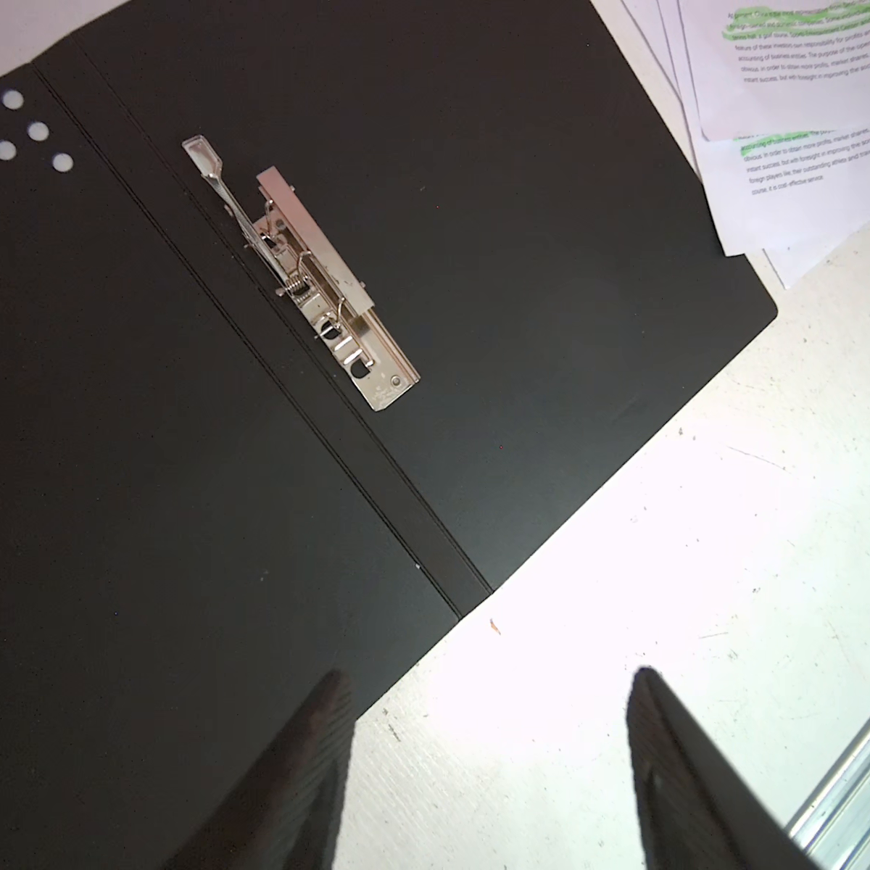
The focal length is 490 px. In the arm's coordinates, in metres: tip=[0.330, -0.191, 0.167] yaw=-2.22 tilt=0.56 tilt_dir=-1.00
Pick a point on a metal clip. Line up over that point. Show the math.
Metal clip: pixel (288, 240)
Going straight down, the gripper lands at: (411, 556)
Gap right in the picture ≈ -0.061 m
Gap up in the picture ≈ 0.145 m
Picture right, in the arm's axes = (cos(yaw), sin(yaw)) = (cos(-2.22), sin(-2.22)) = (-0.605, -0.797)
Picture up, in the arm's axes = (-sin(yaw), cos(yaw)) = (0.797, -0.605)
Move = gap right × picture right + gap up × picture up = -0.061 × (-0.605, -0.797) + 0.145 × (0.797, -0.605) = (0.152, -0.039) m
Target = tip + move = (0.330, -0.191) + (0.152, -0.039) = (0.482, -0.230) m
Distance to move = √(0.152² + (-0.039)²) = 0.157 m
Lined up before moving (within 0.02 m)? 0.157 ≥ 0.02, so no
